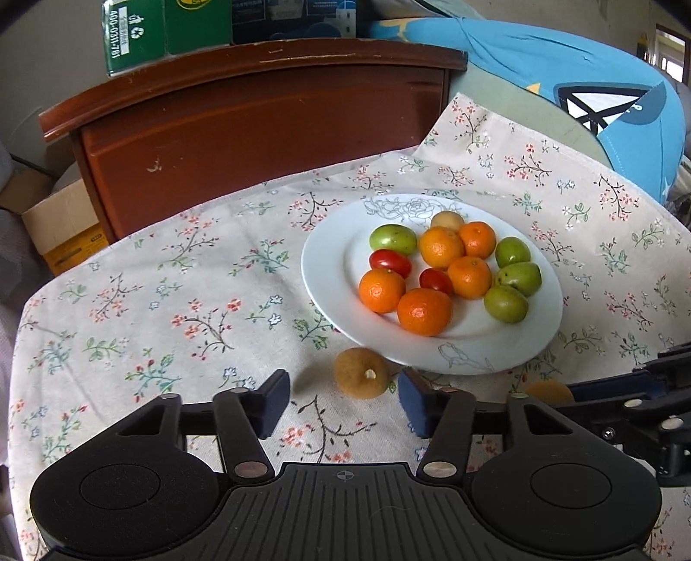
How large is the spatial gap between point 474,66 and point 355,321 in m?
0.387

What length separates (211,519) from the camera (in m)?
0.044

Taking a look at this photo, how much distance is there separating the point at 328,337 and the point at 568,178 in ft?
1.028

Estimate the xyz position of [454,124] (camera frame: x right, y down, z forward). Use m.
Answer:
(0.136, -0.219, 0.350)

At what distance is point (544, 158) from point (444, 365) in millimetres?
288

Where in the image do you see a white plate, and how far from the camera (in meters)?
(328, 268), 0.226 meters

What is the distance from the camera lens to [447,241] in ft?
0.731

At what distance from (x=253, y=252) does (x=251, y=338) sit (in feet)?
0.303

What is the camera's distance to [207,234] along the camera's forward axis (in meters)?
0.275

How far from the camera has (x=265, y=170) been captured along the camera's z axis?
1.034ft

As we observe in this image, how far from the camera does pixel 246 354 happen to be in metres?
0.188

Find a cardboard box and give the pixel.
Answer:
(60, 225)

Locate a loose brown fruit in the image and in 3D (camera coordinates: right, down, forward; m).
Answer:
(361, 379), at (0.007, 0.039, 0.154)

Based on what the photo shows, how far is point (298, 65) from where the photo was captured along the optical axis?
0.788 ft

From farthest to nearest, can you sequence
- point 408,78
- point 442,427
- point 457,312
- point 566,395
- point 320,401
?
point 408,78 → point 457,312 → point 320,401 → point 566,395 → point 442,427

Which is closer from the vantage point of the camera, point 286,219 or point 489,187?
point 286,219

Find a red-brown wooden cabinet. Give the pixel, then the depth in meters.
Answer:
(258,129), 0.278 meters

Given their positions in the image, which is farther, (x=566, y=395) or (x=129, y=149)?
(x=129, y=149)

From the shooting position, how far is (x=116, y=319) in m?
0.206

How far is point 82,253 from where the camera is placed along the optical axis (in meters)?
0.340

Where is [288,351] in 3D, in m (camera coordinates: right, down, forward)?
(-0.035, 0.031, 0.188)
